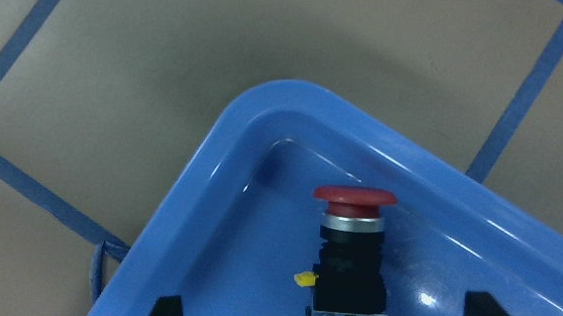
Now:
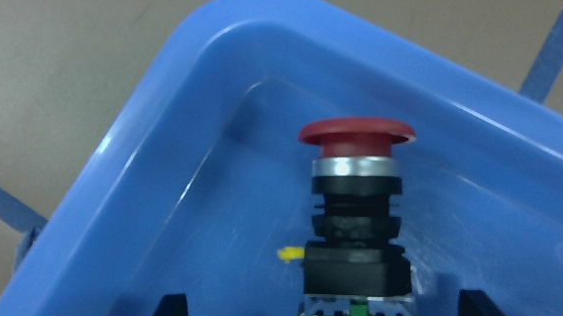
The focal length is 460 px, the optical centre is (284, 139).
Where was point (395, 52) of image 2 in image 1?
[387, 139]
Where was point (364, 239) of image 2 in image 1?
[356, 274]
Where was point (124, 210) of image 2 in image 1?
[183, 240]
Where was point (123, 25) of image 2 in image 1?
[173, 81]
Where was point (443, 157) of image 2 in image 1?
[414, 209]
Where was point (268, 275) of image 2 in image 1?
[282, 287]
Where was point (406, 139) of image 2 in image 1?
[390, 204]
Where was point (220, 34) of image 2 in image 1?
[259, 114]
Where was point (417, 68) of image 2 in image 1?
[402, 153]
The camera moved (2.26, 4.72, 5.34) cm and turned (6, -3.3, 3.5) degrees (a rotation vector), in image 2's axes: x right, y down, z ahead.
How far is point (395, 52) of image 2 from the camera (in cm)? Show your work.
Same point in image 1: (387, 139)
Lens distortion: small
Without the rotation = (387, 139) rotated by (-6, 3.3, -3.5) degrees = (417, 180)
Disparity in y = 180 − 52 = 128 px
Pixels from centre = 180 − 139 = 41 px
Depth = (focal length × move down − pixels from centre × move ahead) ÷ disparity = (460 × 4.72 − 41 × 5.34) ÷ 128 = (2171.2 − 218.94) ÷ 128 = 1952.26 ÷ 128 = 15.3 cm
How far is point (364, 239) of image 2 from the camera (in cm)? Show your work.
Same point in image 1: (356, 274)
Lens distortion: small
Without the rotation = (356, 274) rotated by (-6, 3.3, -3.5) degrees = (397, 324)
Disparity in y = 324 − 239 = 85 px
Pixels from centre = 324 − 139 = 185 px
Depth = (focal length × move down − pixels from centre × move ahead) ÷ disparity = (460 × 4.72 − 185 × 5.34) ÷ 85 = (2171.2 − 987.9) ÷ 85 = 1183.3 ÷ 85 = 13.9 cm
